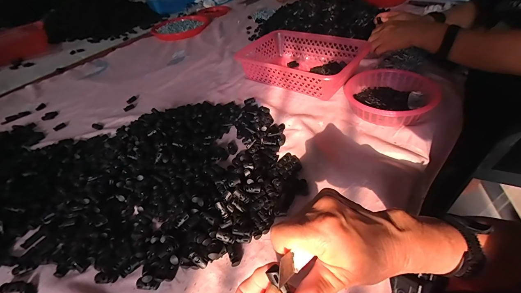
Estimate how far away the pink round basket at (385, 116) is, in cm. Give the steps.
Edges: (344, 94), (441, 94)
True size ≈ 20.4 cm
Size in pixels = 441 - 344 = 97 px
Focal length ≈ 250 px
Distance = focal length · true size / size in pixels = 250 · 20.4 / 97 = 52.6 cm
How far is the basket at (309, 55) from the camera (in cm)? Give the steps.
Edges: (234, 55), (355, 70)
True size ≈ 32.8 cm
Size in pixels = √((355 - 234)² + (70 - 55)²) = 122 px
Distance = focal length · true size / size in pixels = 250 · 32.8 / 122 = 67.2 cm
